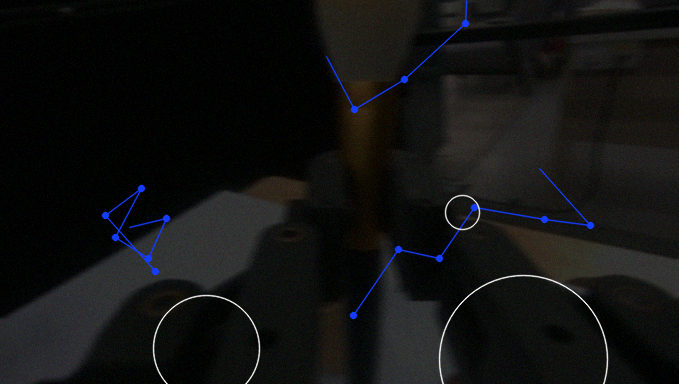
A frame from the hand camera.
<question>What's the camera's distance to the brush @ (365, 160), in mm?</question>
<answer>98 mm.</answer>
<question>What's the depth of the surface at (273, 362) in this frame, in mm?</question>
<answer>46 mm.</answer>
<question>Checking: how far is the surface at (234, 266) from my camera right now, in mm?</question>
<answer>437 mm.</answer>
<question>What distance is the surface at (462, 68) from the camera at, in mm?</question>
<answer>3103 mm.</answer>
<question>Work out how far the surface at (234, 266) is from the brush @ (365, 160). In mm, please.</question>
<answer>380 mm.</answer>
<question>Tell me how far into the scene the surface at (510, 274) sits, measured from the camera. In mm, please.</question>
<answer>61 mm.</answer>
